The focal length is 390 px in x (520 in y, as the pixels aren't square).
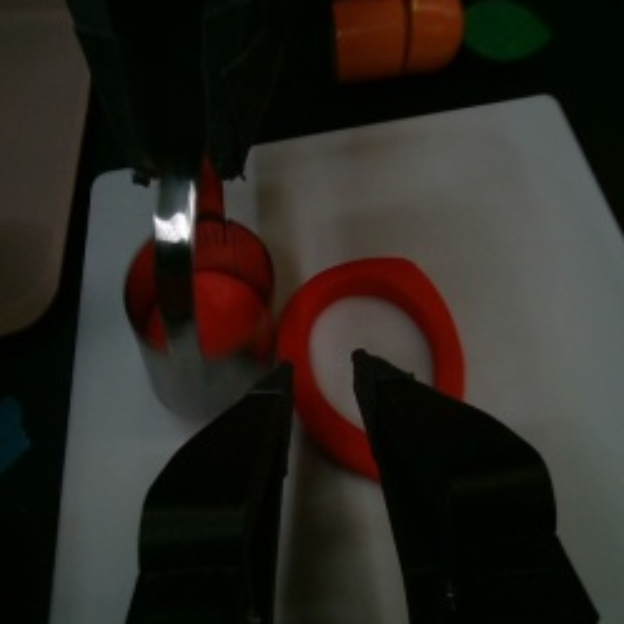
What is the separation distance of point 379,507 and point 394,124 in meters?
0.161

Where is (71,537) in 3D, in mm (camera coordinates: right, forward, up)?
(-97, 157, -68)

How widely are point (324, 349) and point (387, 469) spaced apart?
0.069 metres

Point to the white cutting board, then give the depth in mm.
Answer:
(509, 239), 197 mm

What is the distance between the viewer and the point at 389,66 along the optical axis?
0.232 meters

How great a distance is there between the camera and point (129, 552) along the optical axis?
15.5 cm

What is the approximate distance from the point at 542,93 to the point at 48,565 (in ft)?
1.020

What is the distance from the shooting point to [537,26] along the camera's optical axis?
25.2cm

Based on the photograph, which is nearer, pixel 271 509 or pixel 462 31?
pixel 271 509

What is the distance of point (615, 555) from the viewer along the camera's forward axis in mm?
146

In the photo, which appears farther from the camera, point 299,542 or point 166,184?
point 299,542

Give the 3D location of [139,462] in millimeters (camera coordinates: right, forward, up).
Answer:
(-74, 167, -48)

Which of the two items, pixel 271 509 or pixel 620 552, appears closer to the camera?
pixel 271 509

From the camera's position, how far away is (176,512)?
2.79 inches

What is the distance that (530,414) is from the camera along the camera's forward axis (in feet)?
0.544

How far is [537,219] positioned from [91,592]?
0.785 ft

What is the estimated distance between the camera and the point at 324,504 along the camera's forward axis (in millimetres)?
157

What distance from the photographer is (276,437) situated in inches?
4.16

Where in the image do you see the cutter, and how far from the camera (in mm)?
(181, 246), 112 mm
